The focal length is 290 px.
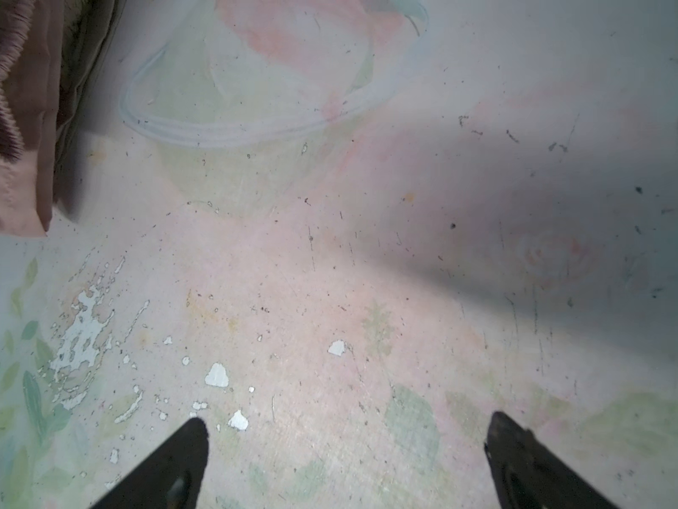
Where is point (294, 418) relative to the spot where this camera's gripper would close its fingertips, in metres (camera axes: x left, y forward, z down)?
(0.031, 0.106, 0.055)

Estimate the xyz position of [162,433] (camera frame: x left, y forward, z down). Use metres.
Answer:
(0.144, 0.230, 0.137)

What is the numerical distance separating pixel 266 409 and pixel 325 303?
8.6 centimetres

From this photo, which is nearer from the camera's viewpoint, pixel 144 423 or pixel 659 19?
pixel 659 19

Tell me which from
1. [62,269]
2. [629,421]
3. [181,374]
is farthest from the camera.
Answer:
[62,269]

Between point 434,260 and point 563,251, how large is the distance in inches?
2.77

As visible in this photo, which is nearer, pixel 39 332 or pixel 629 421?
pixel 629 421

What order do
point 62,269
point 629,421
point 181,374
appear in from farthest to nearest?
1. point 62,269
2. point 181,374
3. point 629,421

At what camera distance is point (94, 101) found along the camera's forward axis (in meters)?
0.286

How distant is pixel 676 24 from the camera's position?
0.157 metres

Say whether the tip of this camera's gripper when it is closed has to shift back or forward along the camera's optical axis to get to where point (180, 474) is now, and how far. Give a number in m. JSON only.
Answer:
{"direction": "back", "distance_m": 0.020}

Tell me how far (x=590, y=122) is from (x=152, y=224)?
0.323 m

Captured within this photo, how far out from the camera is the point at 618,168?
0.158 m

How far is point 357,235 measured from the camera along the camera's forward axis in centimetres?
19.9

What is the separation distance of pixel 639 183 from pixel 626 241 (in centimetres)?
3.1

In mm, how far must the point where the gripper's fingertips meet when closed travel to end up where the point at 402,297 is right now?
105

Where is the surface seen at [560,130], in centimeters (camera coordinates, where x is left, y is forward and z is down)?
(-13.0, 16.8, -6.8)

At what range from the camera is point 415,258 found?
0.186m

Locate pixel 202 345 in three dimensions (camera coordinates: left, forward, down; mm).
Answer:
(108, 227, 68)

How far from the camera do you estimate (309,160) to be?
214 mm

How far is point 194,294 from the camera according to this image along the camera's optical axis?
0.233 meters

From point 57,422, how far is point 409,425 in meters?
0.323

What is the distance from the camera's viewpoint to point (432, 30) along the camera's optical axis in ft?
0.643

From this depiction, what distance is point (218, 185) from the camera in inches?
9.30

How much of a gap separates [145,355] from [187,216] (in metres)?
0.117

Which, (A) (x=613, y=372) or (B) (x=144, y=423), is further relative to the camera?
(B) (x=144, y=423)

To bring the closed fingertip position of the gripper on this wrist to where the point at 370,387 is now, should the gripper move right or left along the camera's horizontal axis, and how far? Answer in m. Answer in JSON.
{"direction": "right", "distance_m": 0.021}
